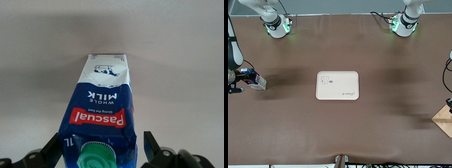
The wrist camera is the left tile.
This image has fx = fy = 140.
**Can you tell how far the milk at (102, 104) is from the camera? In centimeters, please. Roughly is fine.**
15 centimeters.

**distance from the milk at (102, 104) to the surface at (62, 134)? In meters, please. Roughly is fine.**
0.05 meters.

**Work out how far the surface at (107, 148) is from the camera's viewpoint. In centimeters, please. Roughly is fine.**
11 centimeters.

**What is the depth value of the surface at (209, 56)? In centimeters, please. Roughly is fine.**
28 centimeters.

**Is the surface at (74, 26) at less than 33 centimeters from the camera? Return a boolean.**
True

